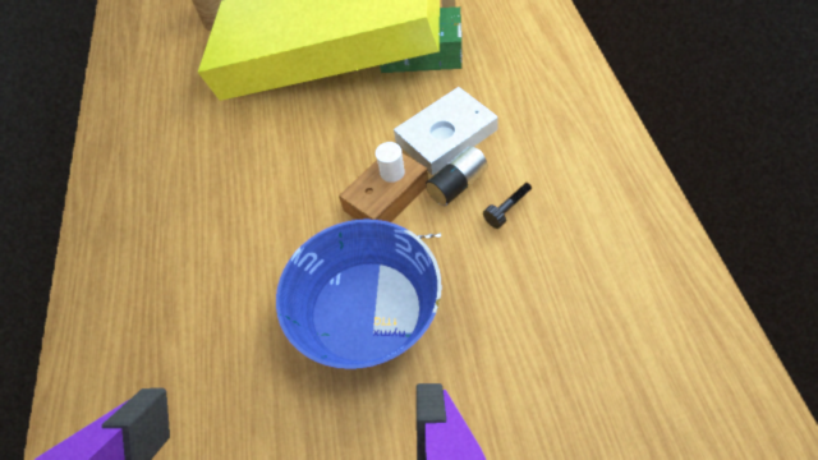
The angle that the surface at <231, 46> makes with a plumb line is 78 degrees.
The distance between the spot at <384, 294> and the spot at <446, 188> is 10.1 cm.
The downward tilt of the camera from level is 56 degrees.
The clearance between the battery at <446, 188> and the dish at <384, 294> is 5.8 cm.
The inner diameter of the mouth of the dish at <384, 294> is 11.2 cm.
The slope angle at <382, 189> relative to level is 0 degrees.
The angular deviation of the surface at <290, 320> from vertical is 25 degrees.
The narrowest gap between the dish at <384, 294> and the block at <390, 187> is 2.1 cm.
